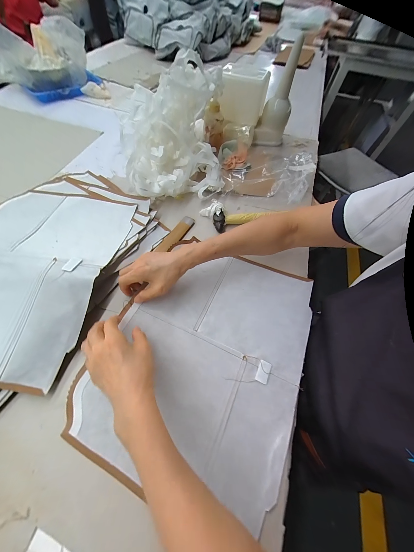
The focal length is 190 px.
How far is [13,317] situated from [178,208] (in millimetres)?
396

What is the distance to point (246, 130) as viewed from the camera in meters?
0.602

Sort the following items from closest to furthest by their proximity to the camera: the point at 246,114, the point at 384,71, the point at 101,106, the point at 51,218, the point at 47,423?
the point at 47,423, the point at 51,218, the point at 246,114, the point at 101,106, the point at 384,71

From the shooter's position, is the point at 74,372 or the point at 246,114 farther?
the point at 246,114

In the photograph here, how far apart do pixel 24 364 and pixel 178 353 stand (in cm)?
23.1

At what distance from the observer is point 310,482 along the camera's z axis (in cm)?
38.5

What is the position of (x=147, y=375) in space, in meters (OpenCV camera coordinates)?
(-0.072, 0.121, 0.231)

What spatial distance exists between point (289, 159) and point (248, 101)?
0.824 feet

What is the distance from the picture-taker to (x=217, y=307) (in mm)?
365

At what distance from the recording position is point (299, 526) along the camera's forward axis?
1.110 feet

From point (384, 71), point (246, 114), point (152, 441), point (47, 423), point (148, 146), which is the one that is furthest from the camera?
point (384, 71)

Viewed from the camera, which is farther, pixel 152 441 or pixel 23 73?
pixel 23 73

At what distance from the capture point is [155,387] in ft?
0.968

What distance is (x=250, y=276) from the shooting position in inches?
15.79

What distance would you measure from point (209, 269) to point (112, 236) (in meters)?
0.222

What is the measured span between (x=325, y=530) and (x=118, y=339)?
1.601 ft

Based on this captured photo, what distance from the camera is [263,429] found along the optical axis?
0.275 m

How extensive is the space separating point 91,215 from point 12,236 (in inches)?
5.80

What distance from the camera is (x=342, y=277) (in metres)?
0.607

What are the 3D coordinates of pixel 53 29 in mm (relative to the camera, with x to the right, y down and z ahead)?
(-633, -1017, 787)

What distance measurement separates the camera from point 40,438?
0.865ft

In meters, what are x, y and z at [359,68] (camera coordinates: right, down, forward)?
(0.842, -1.148, 1.052)

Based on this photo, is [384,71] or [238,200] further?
[384,71]
